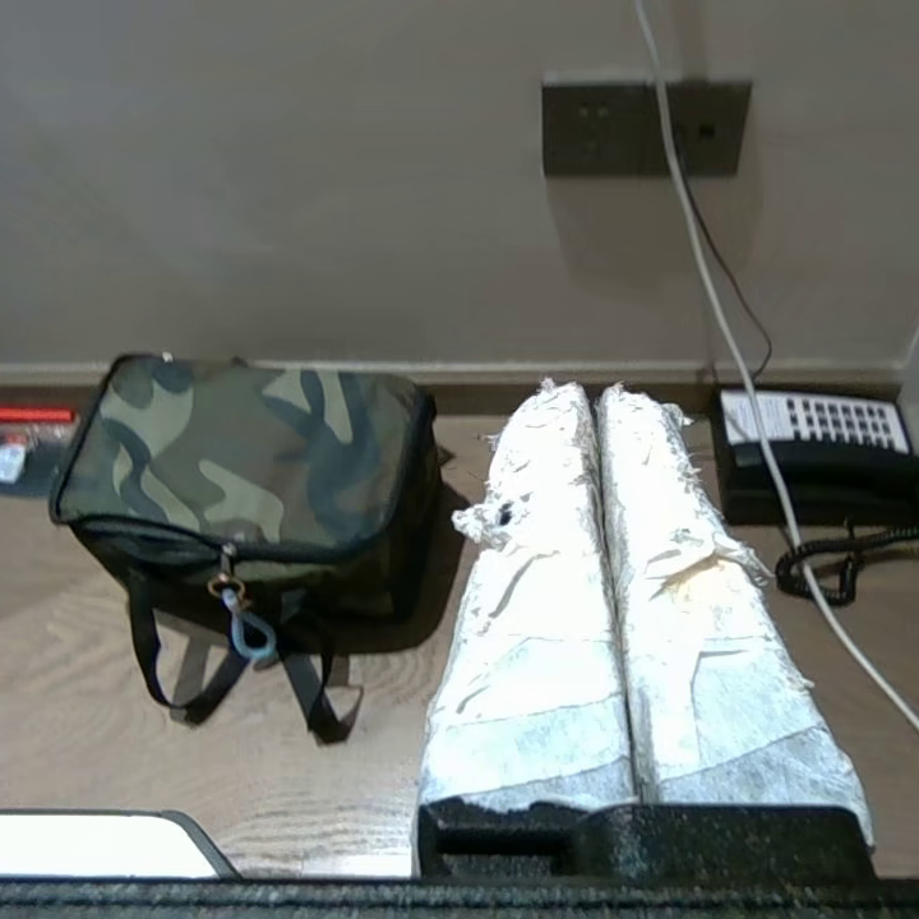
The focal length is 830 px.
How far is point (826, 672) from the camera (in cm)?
77.3
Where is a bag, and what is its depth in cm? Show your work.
Pixel: (248, 476)
Edges: (218, 704), (261, 367)
Span in the image = √((261 - 218)² + (704 - 367)²) = 340 px
Actual span ≈ 32.3 cm
Depth = focal length × actual span / span in the image = 830 × 32.3 / 340 = 78.8 cm
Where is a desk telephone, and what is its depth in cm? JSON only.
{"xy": [860, 483], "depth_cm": 84.6}
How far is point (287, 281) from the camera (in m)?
0.86
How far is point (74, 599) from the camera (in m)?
0.86
